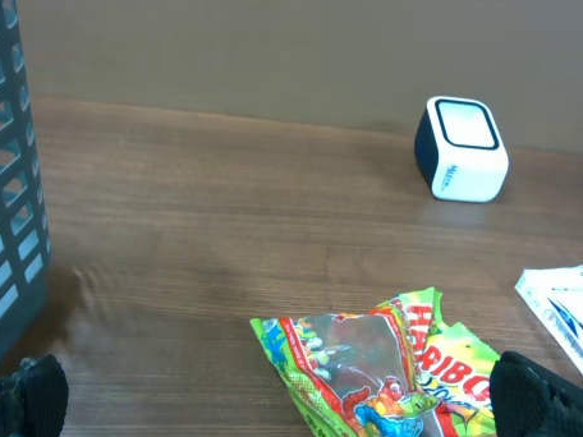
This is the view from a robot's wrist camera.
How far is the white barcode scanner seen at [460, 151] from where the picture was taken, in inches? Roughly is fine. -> around 19 inches
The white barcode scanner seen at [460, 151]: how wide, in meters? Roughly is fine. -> around 0.11 meters
